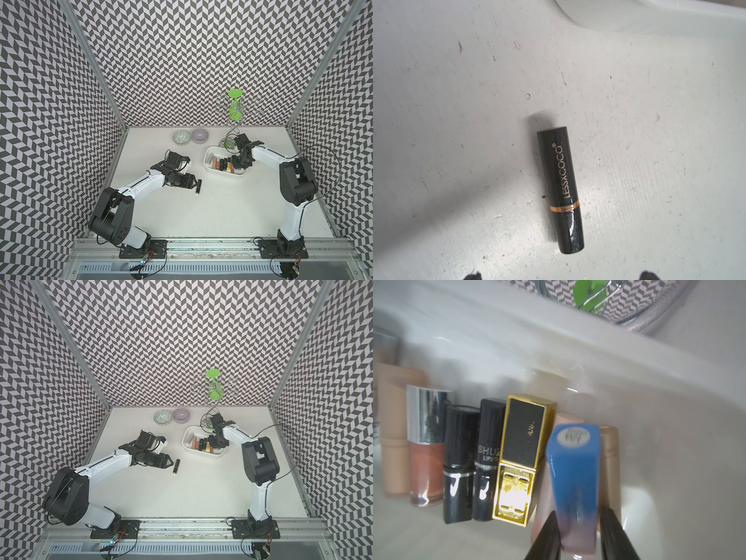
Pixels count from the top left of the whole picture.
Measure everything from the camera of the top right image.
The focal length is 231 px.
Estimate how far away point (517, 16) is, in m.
0.150
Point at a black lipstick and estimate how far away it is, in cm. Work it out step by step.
Position in the image: (560, 189)
Edges: (550, 129), (572, 253)
Size in the image = √((572 - 550)² + (253 - 129)²) = 126 px
Physical size ≈ 7.9 cm
Depth = focal length × physical size / size in the image = 231 × 7.9 / 126 = 14.5 cm
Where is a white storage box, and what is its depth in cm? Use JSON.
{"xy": [610, 6], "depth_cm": 12.8}
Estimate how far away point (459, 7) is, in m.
0.135
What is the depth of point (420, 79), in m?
0.128
